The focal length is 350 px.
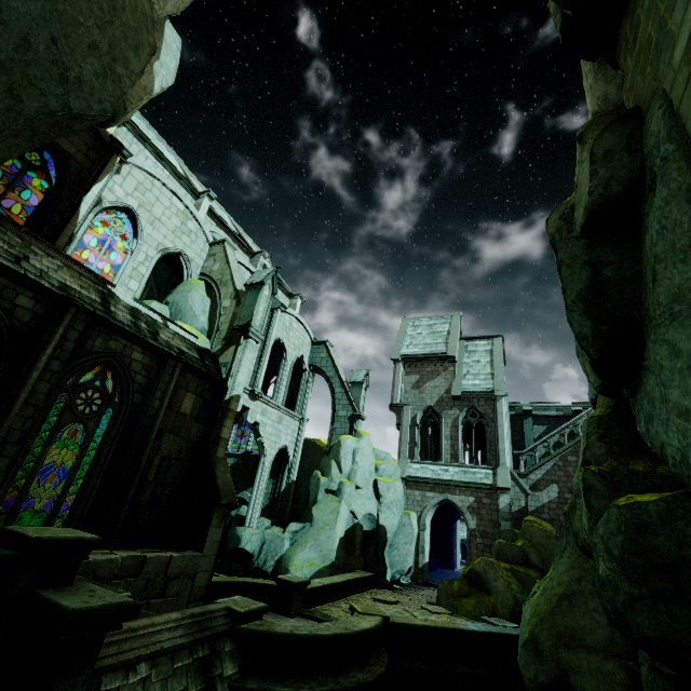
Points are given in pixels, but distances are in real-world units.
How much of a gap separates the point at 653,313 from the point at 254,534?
67.0 ft

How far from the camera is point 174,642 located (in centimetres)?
616

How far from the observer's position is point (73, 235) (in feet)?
41.4

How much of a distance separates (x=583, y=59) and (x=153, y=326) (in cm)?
1484

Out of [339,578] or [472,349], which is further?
[472,349]

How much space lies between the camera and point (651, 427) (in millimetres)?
6289

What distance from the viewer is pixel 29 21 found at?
6.28m

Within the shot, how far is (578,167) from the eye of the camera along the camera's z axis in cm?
844

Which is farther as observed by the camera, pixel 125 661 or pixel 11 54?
pixel 11 54

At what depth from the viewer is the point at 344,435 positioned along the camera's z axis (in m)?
22.0

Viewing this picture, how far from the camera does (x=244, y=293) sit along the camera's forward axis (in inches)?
611

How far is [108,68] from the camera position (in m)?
7.95

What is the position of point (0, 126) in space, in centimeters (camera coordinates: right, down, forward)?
(-651, -413, 652)

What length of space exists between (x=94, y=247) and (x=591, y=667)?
33001 mm

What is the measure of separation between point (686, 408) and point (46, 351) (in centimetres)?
1304

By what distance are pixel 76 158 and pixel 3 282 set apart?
7989 millimetres

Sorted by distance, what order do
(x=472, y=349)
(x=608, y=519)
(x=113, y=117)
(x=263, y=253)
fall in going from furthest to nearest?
(x=472, y=349) > (x=263, y=253) > (x=113, y=117) > (x=608, y=519)

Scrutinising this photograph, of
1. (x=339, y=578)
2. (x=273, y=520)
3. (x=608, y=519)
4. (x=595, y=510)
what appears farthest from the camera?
(x=273, y=520)

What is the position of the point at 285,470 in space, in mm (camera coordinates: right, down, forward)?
(-4146, 8629, 23906)

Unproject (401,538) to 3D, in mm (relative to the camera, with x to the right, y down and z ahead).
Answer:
(3347, 11601, 20797)

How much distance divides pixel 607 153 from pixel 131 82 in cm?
1143

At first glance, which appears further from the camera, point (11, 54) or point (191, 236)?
point (191, 236)

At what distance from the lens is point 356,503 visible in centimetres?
2031
